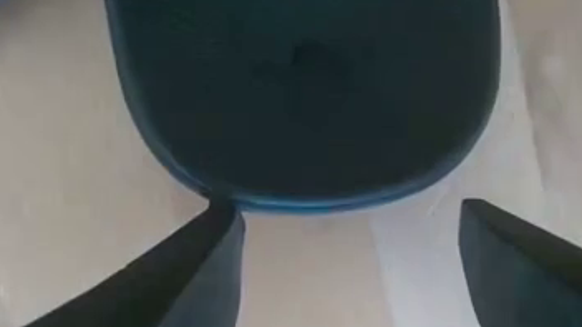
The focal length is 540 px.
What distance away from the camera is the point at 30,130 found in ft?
0.424

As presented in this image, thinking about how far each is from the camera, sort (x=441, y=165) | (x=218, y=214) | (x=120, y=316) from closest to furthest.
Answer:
(x=120, y=316) < (x=218, y=214) < (x=441, y=165)

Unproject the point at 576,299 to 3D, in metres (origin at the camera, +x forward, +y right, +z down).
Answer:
(0.067, 0.036, 0.017)

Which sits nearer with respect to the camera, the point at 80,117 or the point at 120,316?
the point at 120,316

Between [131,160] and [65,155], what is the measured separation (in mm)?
16

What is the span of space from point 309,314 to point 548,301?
0.076 m

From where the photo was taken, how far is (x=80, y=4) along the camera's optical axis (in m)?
0.126

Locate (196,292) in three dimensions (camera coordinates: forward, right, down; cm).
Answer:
(7.2, -1.3, 1.7)

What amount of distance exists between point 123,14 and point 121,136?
0.030 meters

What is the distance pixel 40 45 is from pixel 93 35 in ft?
0.041

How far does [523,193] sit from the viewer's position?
13.9 cm

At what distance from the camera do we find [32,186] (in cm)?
13.1

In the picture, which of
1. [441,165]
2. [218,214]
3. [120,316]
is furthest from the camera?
[441,165]

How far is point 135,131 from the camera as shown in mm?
131

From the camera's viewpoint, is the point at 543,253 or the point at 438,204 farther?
the point at 438,204

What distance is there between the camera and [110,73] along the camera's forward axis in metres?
0.128

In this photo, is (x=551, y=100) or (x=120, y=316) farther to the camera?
(x=551, y=100)

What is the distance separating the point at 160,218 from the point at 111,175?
1.6 centimetres

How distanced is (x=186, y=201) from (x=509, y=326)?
0.261 feet

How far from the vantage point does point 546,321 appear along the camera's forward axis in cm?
7.4

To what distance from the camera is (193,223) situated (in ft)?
0.297

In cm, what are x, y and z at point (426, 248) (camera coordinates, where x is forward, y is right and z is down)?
(13.9, 3.5, 2.2)

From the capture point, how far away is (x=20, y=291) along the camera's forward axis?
13.5 cm
